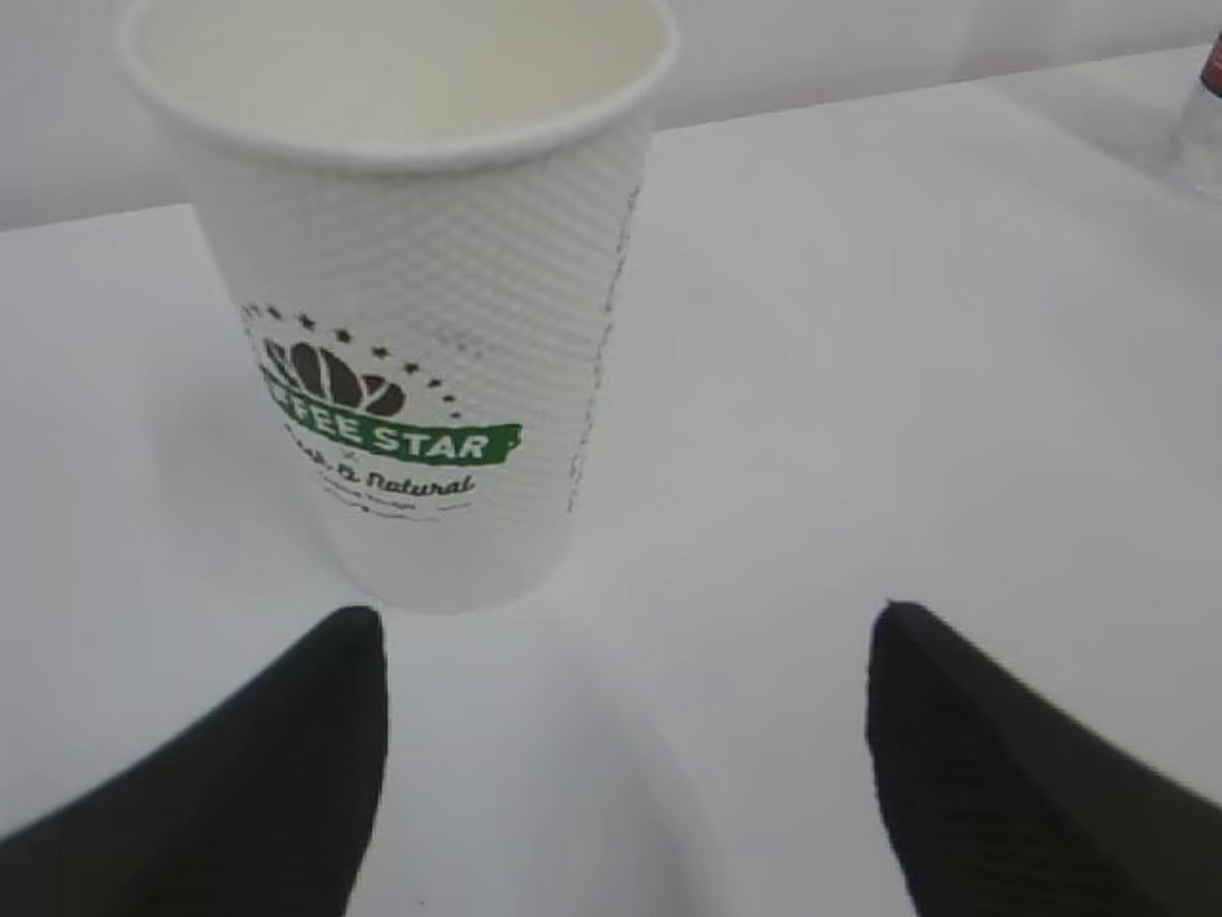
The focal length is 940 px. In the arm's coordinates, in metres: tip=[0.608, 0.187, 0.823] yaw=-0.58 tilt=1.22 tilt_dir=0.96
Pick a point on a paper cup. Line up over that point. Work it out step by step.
Paper cup: pixel (422, 256)
Where the gripper would land: (595, 898)
Error right in the image ≈ -0.031 m
Error up in the image ≈ 0.043 m
Image right, in the arm's axes = (cos(yaw), sin(yaw)) = (cos(-0.58), sin(-0.58)) = (0.836, -0.548)
Image up, in the arm's axes = (-sin(yaw), cos(yaw)) = (0.548, 0.836)
Move = error right × image right + error up × image up = -0.031 × (0.836, -0.548) + 0.043 × (0.548, 0.836) = (-0.002, 0.053) m
Goal = tip + move = (0.608, 0.187) + (-0.002, 0.053) = (0.606, 0.240) m
Length of the move = √((-0.002)² + 0.053²) = 0.053 m
Lined up before moving (within 0.02 m)? 0.053 ≥ 0.02, so no
